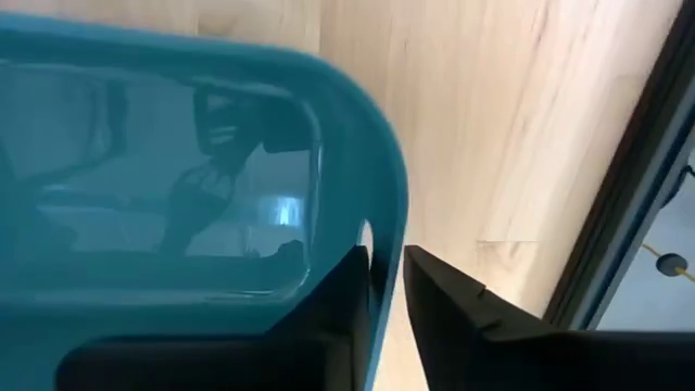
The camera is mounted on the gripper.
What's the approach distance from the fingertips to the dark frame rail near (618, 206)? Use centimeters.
7.5
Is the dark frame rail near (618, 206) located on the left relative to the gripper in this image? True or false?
false
